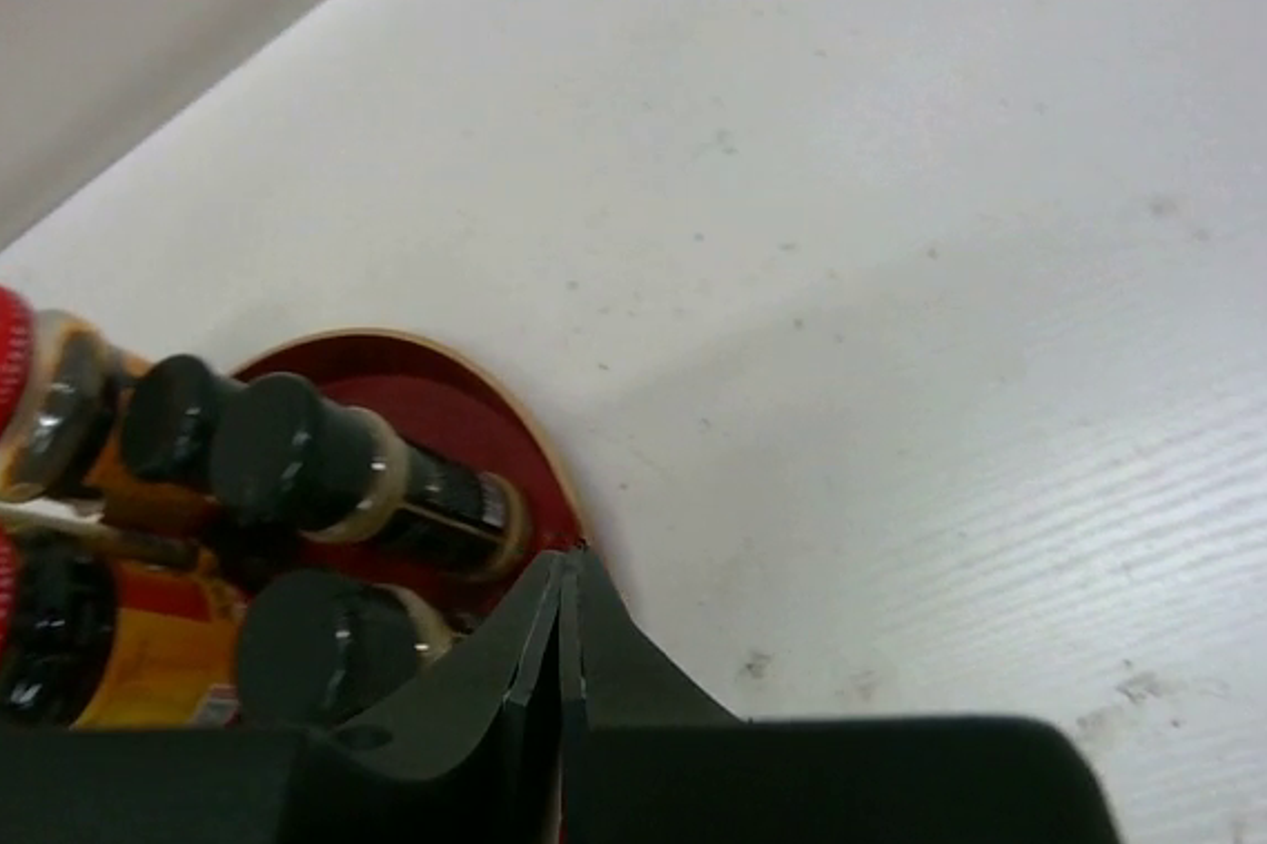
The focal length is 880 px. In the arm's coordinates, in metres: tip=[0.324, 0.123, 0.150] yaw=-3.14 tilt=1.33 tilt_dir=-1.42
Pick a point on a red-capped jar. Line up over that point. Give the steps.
Red-capped jar: at (7, 401)
Where the gripper would land: (815, 674)
Offset right in the image ≈ -0.191 m
Offset up in the image ≈ 0.077 m
Image right, in the arm's axes = (cos(yaw), sin(yaw)) = (cos(-3.14), sin(-3.14)) = (-1.000, -0.002)
Image up, in the arm's axes = (-sin(yaw), cos(yaw)) = (0.002, -1.000)
Move = offset right × image right + offset up × image up = -0.191 × (-1.000, -0.002) + 0.077 × (0.002, -1.000) = (0.191, -0.077) m
Goal = tip + move = (0.324, 0.123) + (0.191, -0.077) = (0.515, 0.046) m
Distance to move = √(0.191² + (-0.077)²) = 0.206 m
Lined up to begin with (within 0.02 m)? 0.206 ≥ 0.02, so no
